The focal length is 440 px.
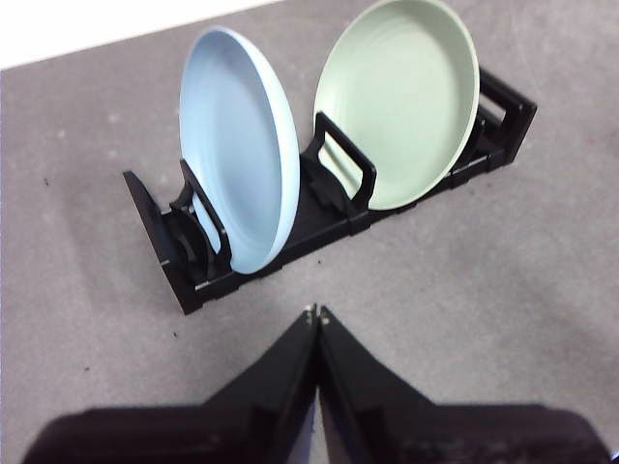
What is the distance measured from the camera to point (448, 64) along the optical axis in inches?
15.87

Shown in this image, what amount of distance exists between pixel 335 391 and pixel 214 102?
1.206 ft

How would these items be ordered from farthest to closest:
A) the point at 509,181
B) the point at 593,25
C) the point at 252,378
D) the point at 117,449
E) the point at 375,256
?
the point at 593,25 > the point at 509,181 > the point at 375,256 > the point at 252,378 > the point at 117,449

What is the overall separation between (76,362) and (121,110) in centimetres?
34.6

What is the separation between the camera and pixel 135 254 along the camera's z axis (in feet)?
1.444

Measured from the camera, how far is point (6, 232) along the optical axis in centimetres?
45.7

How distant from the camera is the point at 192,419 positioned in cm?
5.5

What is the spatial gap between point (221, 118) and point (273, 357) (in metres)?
0.353

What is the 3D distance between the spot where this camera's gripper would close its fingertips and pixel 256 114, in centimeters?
26.8

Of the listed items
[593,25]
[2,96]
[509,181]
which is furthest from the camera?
[593,25]

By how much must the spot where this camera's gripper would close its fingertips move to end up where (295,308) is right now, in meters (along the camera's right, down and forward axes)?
(-0.020, 0.043, 0.269)

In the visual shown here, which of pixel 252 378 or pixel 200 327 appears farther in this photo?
pixel 200 327

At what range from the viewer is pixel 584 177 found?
494mm

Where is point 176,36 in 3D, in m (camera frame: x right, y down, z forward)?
(-0.221, -0.310, 0.695)

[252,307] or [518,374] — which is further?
[252,307]

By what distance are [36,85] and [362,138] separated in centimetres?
47.6

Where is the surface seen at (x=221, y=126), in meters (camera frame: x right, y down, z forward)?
(-0.090, -0.101, 0.416)

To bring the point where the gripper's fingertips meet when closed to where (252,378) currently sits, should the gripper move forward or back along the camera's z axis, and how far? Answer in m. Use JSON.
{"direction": "back", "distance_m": 0.045}

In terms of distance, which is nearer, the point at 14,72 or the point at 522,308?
the point at 522,308

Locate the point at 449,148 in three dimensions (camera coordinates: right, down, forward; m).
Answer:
(0.118, -0.076, 0.394)

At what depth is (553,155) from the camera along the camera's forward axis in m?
0.517

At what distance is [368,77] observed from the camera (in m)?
0.462

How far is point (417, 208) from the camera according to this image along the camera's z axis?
1.551ft

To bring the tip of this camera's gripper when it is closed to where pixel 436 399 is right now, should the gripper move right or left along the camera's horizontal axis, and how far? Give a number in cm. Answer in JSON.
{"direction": "right", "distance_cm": 9.5}

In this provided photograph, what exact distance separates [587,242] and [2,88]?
759 mm

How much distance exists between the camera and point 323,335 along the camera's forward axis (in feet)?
0.357

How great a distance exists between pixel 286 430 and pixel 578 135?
580mm
